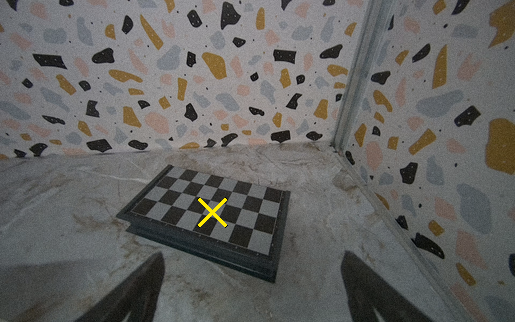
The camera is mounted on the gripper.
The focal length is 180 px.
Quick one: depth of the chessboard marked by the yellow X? 27.7 cm
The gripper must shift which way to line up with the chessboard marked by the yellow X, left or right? Left
